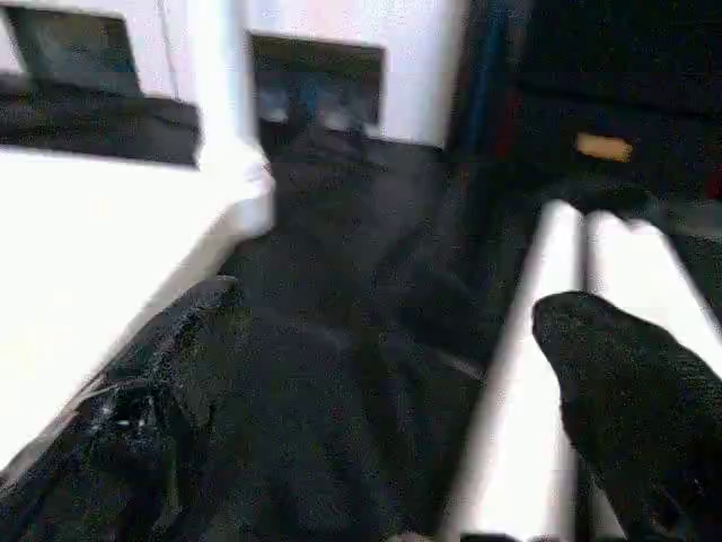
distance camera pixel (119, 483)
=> 6.7 centimetres.
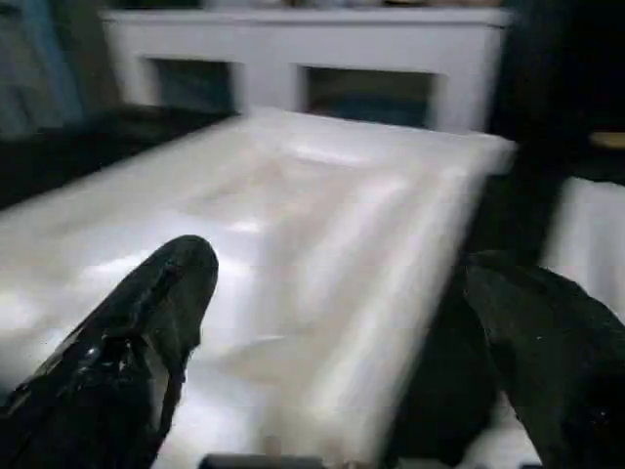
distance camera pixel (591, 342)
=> 6.7 centimetres.
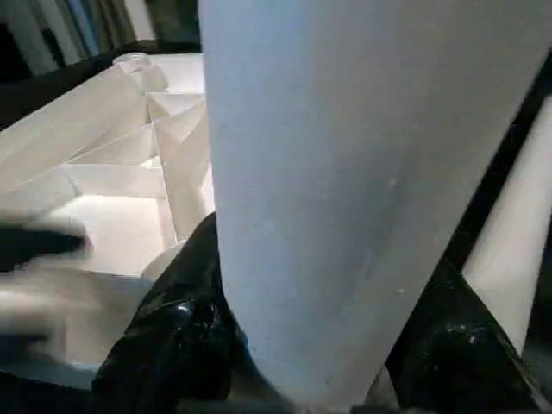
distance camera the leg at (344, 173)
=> 4.5 centimetres.
